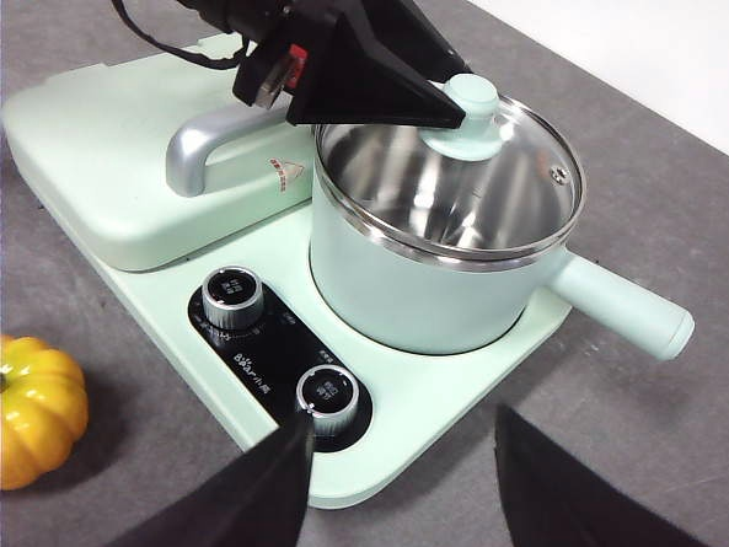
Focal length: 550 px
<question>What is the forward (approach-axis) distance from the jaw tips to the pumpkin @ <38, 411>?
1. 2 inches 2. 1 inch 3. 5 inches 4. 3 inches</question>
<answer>3</answer>
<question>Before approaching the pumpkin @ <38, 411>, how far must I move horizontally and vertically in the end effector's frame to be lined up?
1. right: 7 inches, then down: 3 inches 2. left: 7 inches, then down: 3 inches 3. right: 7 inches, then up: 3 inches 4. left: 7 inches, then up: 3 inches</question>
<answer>2</answer>
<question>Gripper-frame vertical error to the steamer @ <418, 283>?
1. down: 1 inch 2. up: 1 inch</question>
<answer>1</answer>
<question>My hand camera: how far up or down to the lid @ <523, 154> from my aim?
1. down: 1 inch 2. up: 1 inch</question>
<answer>2</answer>
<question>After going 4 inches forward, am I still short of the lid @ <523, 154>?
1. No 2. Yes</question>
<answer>2</answer>
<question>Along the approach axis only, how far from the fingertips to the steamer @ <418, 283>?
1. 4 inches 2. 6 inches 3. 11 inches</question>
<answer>2</answer>
